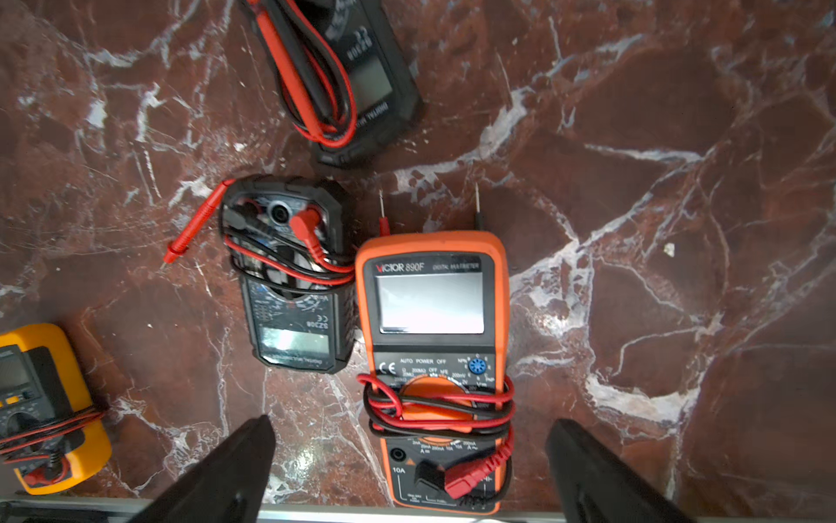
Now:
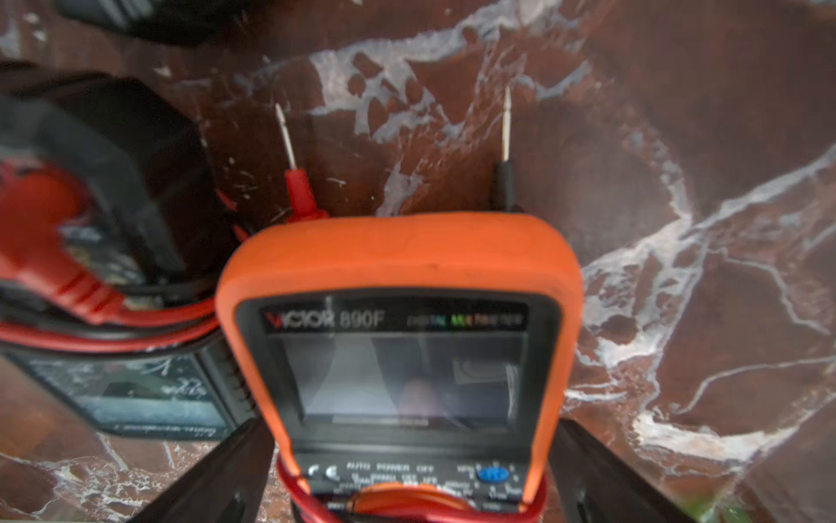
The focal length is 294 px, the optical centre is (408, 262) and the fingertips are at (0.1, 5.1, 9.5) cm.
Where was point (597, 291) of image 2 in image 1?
[539, 283]
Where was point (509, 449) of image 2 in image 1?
[484, 347]
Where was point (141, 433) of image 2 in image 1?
[281, 362]
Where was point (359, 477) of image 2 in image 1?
[406, 371]
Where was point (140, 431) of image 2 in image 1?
[282, 361]
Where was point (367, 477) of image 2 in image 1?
[410, 371]
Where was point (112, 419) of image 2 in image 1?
[271, 347]
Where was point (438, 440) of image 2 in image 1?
[447, 341]
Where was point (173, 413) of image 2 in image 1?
[305, 345]
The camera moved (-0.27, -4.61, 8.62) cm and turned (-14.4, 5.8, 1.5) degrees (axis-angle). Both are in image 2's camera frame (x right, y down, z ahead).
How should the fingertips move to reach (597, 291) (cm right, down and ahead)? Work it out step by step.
In image 1: (539, 283)
Lens distortion: small
Corrected for the turn = (539, 283) rotated by (14.4, -5.8, -1.5) degrees = (506, 206)
Disparity in x = 506 - 597 = -91 px
Pixels from centre = 506 - 408 = 98 px
Depth = (focal length * move right - pixels from centre * move ahead) / disparity = (294 * (-0.27) - 98 * 8.62) / (-91) = (-79.38 - 844.76) / (-91) = -924.14 / (-91) = 10.2 cm
Right of the camera = (x - centre x) * depth / focal length = (597 - 408) * 10.2 / 294 = 6.6 cm
Down from the camera = (y - centre y) * depth / focal length = (291 - 262) * 10.2 / 294 = 1.0 cm
From the fingertips = (right, down, depth) - fingertips = (6.6, 1.0, 10.2) - (0.1, 5.1, 9.5) = (6.5, -4.1, 0.7) cm
Between the fingers? no
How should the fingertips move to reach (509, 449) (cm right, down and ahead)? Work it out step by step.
In image 1: (484, 347)
Lens distortion: small
Corrected for the turn = (484, 347) rotated by (14.4, -5.8, -1.5) degrees = (452, 268)
Disparity in y = 268 - 449 = -181 px
Pixels from centre = 268 - 262 = 6 px
Depth = (focal length * move down - pixels from centre * move ahead) / disparity = (294 * (-4.61) - 6 * 8.62) / (-181) = (-1355.34 - 51.72) / (-181) = -1407.06 / (-181) = 7.8 cm
Right of the camera ~ 2.7 cm
Down from the camera ~ 4.6 cm
From the fingertips = (right, down, depth) - fingertips = (2.7, 4.6, 7.8) - (0.1, 5.1, 9.5) = (2.6, -0.5, -1.7) cm
Between the fingers? maybe
